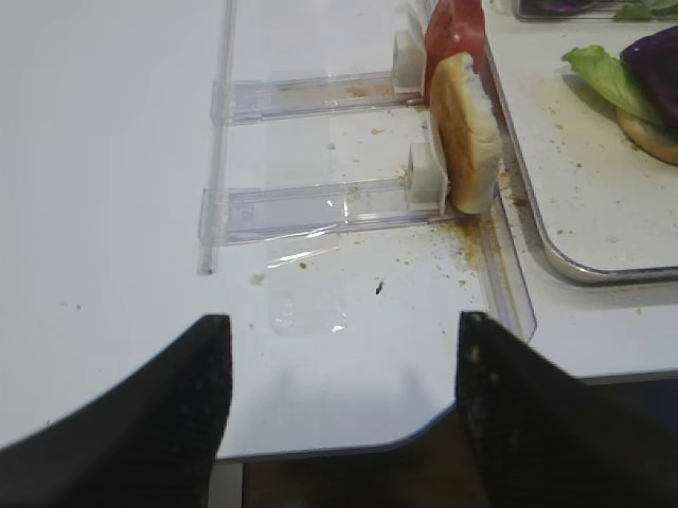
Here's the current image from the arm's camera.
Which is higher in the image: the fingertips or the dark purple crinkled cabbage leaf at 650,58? the dark purple crinkled cabbage leaf at 650,58
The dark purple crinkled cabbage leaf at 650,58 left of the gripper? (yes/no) no
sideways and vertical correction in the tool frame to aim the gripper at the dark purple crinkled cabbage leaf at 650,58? 19.5 centimeters to the right; 5.1 centimeters up
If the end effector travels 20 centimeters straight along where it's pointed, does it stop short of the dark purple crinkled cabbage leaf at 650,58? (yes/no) yes
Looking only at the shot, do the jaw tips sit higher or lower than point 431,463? higher
